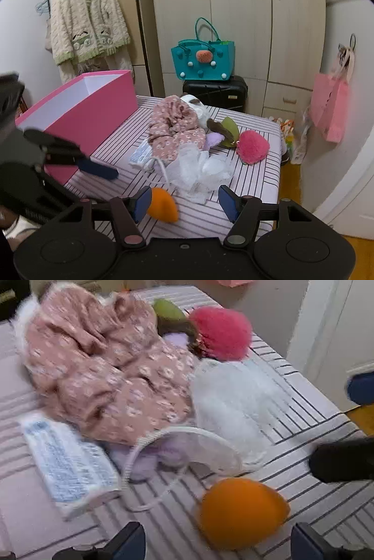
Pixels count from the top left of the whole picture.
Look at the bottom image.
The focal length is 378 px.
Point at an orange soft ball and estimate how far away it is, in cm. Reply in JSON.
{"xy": [241, 512], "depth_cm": 19.1}
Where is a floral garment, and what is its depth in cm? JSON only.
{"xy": [115, 368], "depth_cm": 19.6}
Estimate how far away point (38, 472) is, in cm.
22.1
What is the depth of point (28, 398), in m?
0.261
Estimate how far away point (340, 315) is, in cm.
85.2
